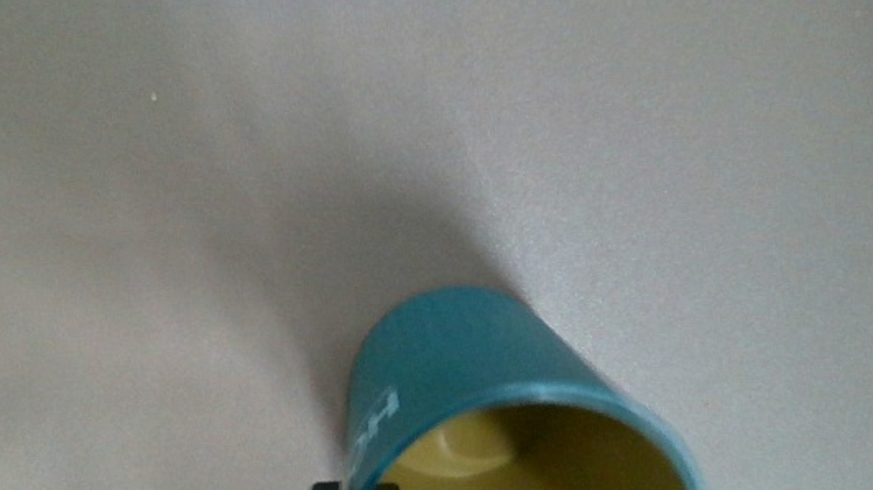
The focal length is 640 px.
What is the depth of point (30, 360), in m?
0.214
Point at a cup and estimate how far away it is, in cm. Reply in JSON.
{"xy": [523, 462], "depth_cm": 22.6}
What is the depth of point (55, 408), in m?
0.219
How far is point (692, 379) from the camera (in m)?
0.236
